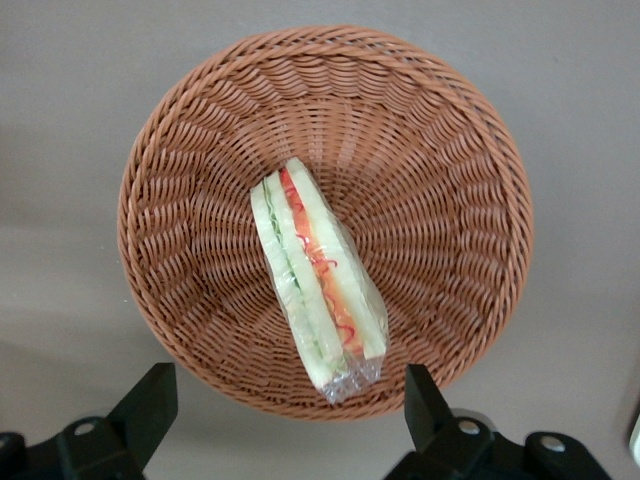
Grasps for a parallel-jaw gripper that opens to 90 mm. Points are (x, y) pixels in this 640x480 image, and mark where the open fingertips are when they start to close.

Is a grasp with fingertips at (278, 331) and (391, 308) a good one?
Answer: Yes

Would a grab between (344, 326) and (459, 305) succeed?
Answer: No

